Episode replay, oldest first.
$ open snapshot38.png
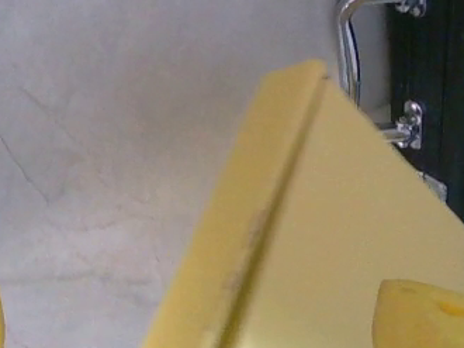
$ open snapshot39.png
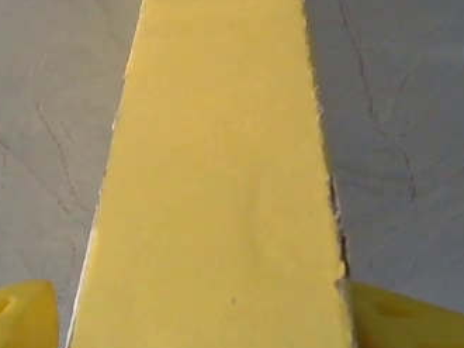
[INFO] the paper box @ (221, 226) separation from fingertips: 1.2 inches
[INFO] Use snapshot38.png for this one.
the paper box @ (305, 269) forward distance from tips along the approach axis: 2.6 inches
